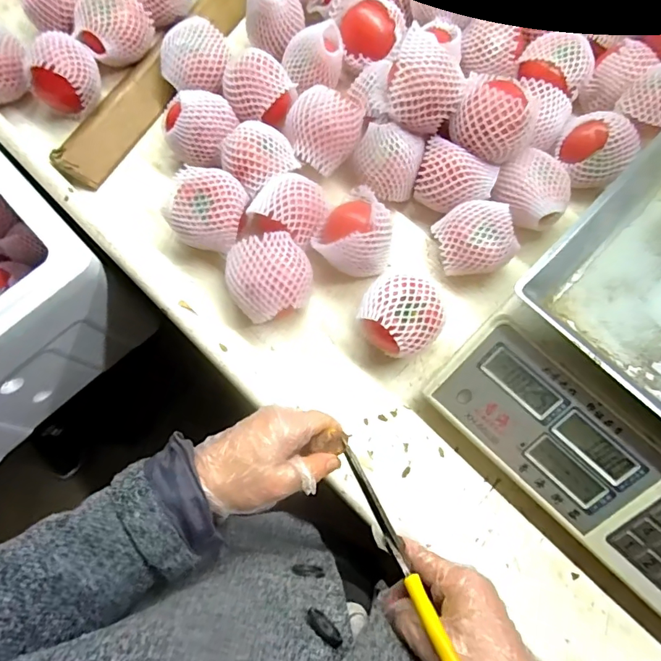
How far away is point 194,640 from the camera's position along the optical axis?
0.200 metres

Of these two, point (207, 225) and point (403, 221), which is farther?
point (403, 221)

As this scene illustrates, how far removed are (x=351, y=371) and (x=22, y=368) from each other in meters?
0.408

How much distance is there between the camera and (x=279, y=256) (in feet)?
1.544

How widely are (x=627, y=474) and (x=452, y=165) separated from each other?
340mm

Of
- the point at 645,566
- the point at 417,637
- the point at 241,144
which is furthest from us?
the point at 241,144

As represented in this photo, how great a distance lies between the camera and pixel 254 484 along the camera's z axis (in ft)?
1.050

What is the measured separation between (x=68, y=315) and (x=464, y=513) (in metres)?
0.498

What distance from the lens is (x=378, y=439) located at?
488mm

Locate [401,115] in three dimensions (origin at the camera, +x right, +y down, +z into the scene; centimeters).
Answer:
(7.5, -22.7, 49.4)

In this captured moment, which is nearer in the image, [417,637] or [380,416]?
[417,637]

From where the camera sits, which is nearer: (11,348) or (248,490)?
(248,490)

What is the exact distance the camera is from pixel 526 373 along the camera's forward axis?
0.432m

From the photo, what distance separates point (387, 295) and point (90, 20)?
1.610 ft

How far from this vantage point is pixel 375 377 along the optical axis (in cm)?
51.0

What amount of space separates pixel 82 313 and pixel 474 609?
20.53 inches

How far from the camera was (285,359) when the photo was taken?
0.516 metres

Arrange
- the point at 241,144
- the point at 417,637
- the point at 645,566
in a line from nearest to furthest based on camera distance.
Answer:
the point at 417,637 → the point at 645,566 → the point at 241,144

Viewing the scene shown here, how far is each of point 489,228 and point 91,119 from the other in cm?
49.4

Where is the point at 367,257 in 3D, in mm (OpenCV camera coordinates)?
(38, -75, 481)

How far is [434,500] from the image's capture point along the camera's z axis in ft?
1.545

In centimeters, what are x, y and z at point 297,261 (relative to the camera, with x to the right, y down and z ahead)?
(-3.4, -7.0, 47.9)

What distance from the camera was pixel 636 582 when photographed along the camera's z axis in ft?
1.373
